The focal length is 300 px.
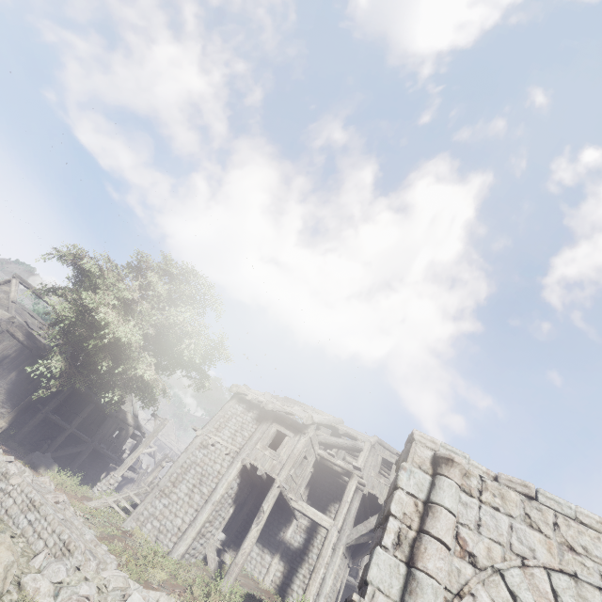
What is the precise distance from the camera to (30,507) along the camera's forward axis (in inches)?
328

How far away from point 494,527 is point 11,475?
520 inches

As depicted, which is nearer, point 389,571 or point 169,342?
point 389,571

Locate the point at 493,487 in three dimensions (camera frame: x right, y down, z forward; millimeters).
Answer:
(4463, 4332, 6984)

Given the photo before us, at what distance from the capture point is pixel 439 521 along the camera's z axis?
20.7ft

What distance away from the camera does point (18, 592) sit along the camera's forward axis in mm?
5754

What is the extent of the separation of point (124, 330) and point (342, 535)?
1484 centimetres

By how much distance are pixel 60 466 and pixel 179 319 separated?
1699 cm

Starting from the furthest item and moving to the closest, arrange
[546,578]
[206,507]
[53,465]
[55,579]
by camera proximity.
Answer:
1. [53,465]
2. [206,507]
3. [55,579]
4. [546,578]

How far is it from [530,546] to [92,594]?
29.3ft

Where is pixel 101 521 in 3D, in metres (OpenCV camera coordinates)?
(-8.04, 8.87, 12.10)

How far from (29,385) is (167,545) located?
616 inches

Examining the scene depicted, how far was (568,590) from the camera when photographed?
569 cm

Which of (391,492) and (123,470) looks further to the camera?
(123,470)

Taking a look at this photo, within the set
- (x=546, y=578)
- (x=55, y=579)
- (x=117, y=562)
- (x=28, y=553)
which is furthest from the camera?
(x=117, y=562)

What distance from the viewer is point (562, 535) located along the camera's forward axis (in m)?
6.30

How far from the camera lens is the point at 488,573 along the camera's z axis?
5.87 metres

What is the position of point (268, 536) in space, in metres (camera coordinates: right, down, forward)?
(-1.73, 12.59, 16.08)

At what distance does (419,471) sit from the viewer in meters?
7.27

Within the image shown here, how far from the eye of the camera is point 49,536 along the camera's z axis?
25.2 feet

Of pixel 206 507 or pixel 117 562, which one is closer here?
pixel 117 562

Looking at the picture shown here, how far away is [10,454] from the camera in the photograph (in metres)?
15.1

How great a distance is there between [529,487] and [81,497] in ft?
59.8
